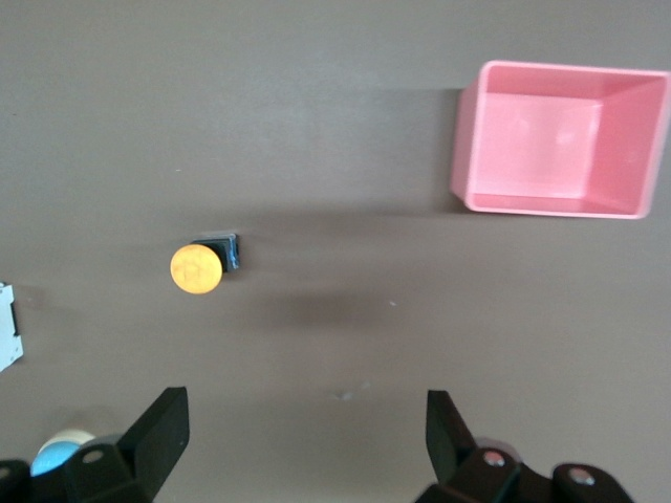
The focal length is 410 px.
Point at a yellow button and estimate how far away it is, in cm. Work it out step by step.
Location: (196, 269)
Edges: (171, 269), (221, 269)
Apparent size = 221 - 171 = 50 px
True size ≈ 3.8 cm
Distance from the camera = focal length · true size / apparent size = 410 · 3.8 / 50 = 31.2 cm
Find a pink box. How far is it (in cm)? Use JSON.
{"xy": [558, 140], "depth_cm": 37.3}
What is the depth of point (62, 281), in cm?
38.8
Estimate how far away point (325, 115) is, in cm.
36.3
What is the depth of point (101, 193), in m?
0.37
